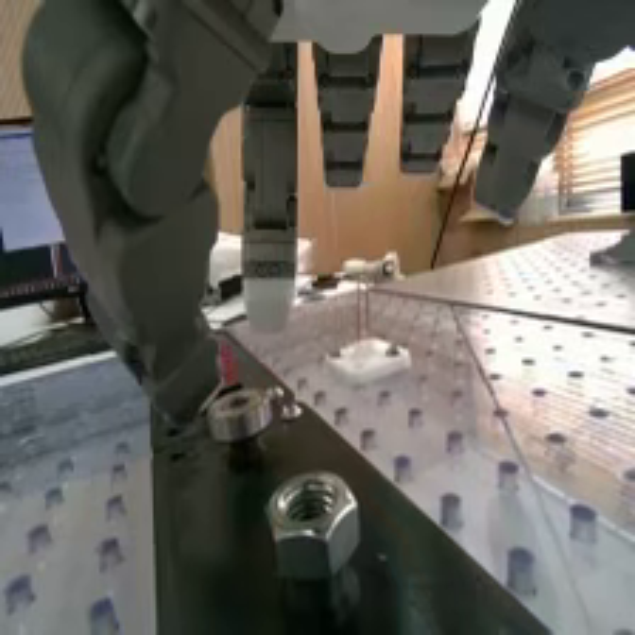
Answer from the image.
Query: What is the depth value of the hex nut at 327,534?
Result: 7.7 centimeters
